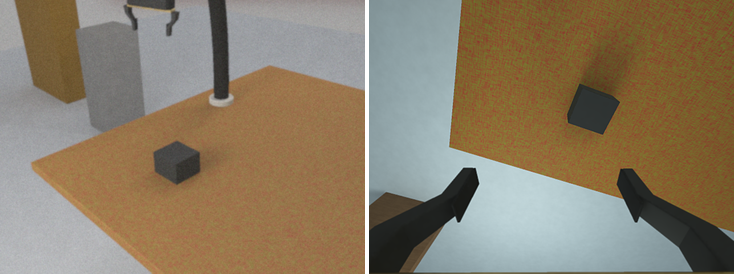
Q: I need the actual distance from the box near (592, 109) to the spot at pixel (611, 183), not the on-screen one. Report lengths in metres. Round it.
A: 0.29 metres
Q: How much is the distance from the spot at pixel (573, 188) to the spot at pixel (521, 198), in metres? Round it.
A: Straight line: 0.52 metres.
Q: The spot at pixel (667, 34) or the spot at pixel (687, 115): which one is farther away from the camera?
A: I think the spot at pixel (687, 115).
Q: Give the depth of the box near (592, 109) relative to the camera. Report lengths in metres. Round it.
A: Somewhere near 0.40 metres.
Q: Judging from the image, how far is the spot at pixel (405, 61) from the spot at pixel (687, 115), in metres? Round it.
A: Roughly 1.62 metres.
Q: How far is the spot at pixel (573, 188) from me, looking through this camera, in metres? Round it.
A: It's 1.63 metres away.
